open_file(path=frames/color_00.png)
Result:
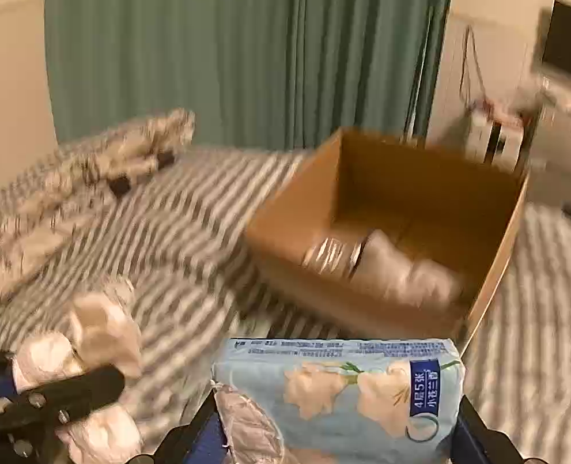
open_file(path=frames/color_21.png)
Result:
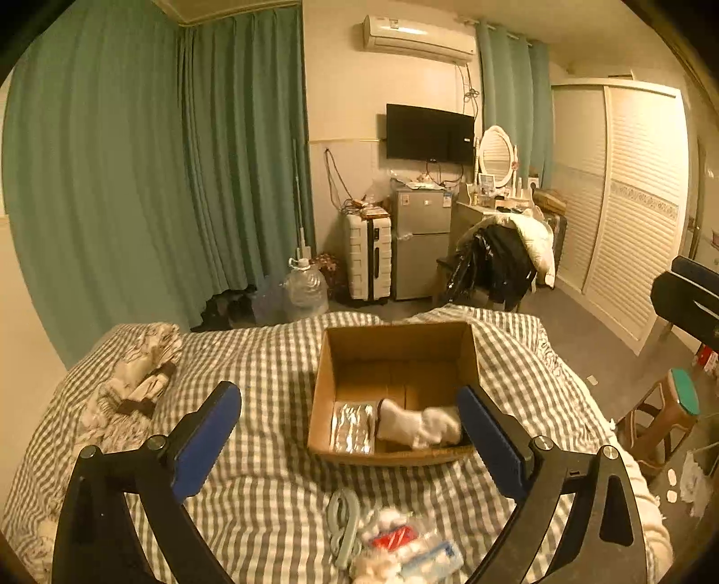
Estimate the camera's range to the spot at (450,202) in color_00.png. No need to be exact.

About 375 mm.

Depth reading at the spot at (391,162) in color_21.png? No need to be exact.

About 1862 mm.

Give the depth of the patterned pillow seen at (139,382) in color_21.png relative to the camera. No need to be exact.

About 412 mm.

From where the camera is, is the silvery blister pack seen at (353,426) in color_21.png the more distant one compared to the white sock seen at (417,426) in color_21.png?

Yes.

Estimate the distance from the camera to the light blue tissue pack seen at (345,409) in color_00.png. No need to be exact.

About 87 mm.

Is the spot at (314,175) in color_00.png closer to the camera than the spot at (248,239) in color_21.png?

Yes.

